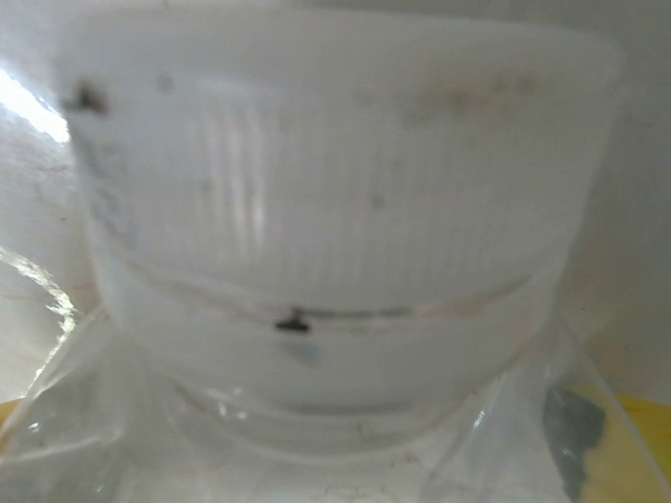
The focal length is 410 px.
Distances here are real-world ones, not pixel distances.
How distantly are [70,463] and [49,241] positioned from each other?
40 mm

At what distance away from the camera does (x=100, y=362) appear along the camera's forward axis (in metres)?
0.082

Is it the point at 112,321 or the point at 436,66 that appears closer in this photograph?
the point at 436,66

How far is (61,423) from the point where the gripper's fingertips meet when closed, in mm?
54

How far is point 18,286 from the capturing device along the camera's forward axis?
76 mm

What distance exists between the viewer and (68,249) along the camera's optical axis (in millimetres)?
71

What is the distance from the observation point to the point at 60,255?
0.072 m

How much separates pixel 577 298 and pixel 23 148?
0.094 metres

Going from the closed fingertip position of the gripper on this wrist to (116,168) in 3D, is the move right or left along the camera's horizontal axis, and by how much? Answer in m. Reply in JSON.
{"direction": "left", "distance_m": 0.034}

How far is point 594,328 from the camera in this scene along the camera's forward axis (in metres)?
0.076

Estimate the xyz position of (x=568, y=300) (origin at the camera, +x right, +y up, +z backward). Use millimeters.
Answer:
(42, -9, -74)

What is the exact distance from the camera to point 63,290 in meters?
0.076

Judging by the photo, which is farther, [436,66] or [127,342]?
[127,342]

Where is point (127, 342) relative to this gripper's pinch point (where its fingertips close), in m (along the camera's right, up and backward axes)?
(-0.043, 0.015, 0.011)

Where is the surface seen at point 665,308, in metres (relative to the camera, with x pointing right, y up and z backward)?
(0.060, -0.010, -0.074)

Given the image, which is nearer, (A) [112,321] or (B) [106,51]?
(B) [106,51]

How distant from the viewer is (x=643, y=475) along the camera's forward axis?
0.064 m

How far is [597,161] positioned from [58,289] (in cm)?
9.4

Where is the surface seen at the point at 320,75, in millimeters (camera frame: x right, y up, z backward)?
(-2, 24, -55)

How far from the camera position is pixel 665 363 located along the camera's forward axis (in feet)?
0.265

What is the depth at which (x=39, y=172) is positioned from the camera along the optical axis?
0.063m

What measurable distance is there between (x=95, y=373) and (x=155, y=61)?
0.062 m

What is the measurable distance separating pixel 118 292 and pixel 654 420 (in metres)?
0.098
